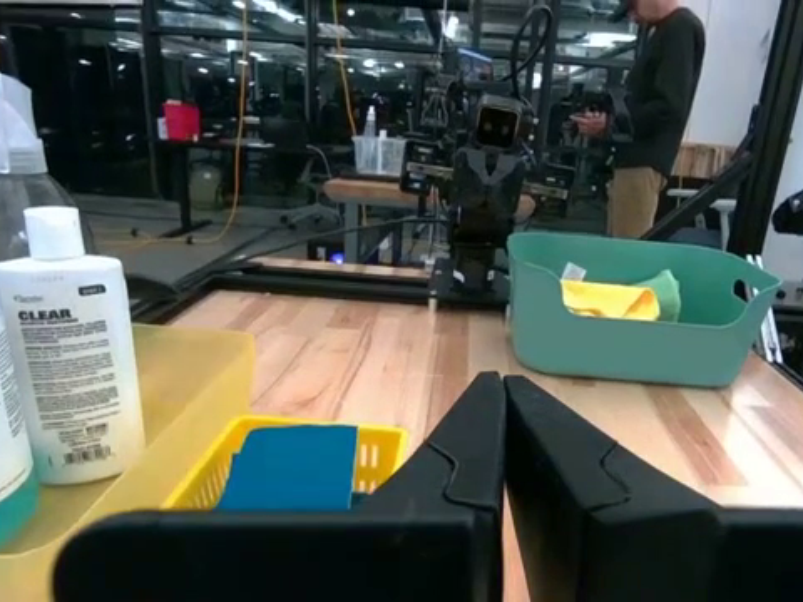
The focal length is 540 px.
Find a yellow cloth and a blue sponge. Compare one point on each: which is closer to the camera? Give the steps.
Yellow cloth: pixel (596, 300), depth ≈ 60.2 cm
Blue sponge: pixel (291, 465), depth ≈ 29.1 cm
Compare the depths: 29.1 < 60.2
Closer to the camera: blue sponge
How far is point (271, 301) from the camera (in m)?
0.741
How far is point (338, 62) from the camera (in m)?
4.322
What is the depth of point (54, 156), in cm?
455.5
